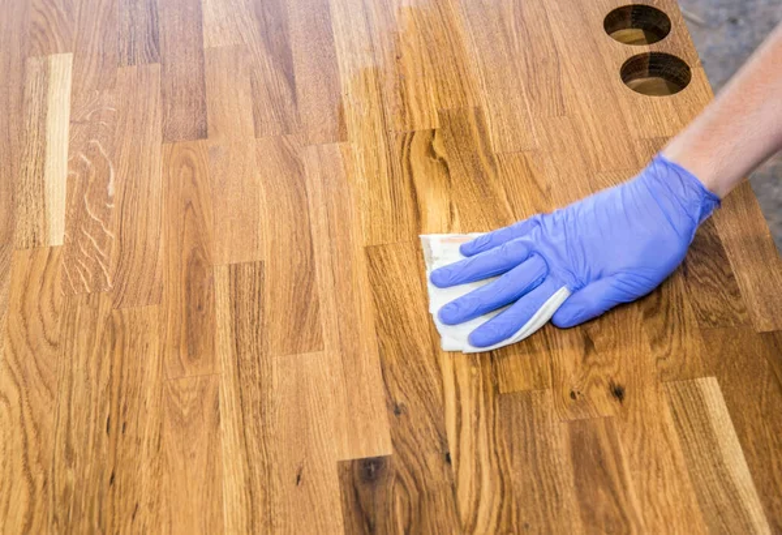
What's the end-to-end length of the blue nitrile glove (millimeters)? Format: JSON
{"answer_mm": 220}

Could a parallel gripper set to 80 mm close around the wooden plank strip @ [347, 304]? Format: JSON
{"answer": true}

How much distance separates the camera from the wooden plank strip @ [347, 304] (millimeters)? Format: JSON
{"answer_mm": 950}

